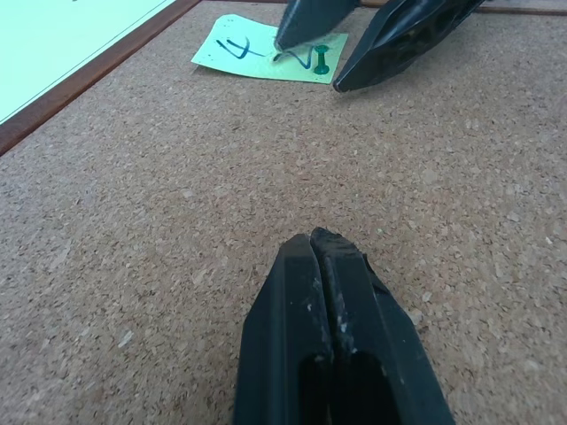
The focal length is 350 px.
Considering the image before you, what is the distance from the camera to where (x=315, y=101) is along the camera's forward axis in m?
0.153

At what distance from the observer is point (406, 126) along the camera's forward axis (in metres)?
0.137

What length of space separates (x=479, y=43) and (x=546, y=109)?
0.057 metres

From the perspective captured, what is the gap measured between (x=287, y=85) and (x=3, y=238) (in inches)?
5.16

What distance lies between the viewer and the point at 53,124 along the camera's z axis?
0.540 feet

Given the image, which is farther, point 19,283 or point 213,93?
point 213,93

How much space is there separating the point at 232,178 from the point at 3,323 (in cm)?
8.3

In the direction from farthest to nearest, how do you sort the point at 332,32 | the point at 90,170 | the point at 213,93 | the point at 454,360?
the point at 332,32
the point at 213,93
the point at 90,170
the point at 454,360

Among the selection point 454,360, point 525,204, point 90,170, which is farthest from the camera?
point 90,170

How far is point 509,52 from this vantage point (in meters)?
0.163

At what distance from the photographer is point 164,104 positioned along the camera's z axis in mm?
165

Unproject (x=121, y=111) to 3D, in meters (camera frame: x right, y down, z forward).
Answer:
(-0.078, -0.051, 0.166)

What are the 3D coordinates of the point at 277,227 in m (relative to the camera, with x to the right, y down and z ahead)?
(-0.002, 0.004, 0.112)

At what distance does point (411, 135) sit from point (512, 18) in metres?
0.118

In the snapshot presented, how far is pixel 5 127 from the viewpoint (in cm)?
16.3

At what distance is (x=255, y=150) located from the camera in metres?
0.136

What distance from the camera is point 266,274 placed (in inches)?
4.01

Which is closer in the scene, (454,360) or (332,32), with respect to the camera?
(454,360)

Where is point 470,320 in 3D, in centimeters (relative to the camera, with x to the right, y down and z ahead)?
(4.8, 2.7, 8.7)

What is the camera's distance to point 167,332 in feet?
0.308

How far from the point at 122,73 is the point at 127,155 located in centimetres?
7.6

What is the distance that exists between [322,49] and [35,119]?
0.146 meters

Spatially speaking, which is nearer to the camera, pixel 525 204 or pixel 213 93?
pixel 525 204
